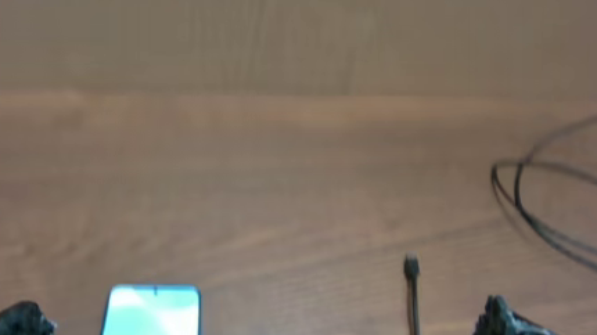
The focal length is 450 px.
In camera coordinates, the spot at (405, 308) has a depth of 16.4 inches.
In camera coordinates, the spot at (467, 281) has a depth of 17.9 inches.
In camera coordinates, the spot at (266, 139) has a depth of 22.2 inches.
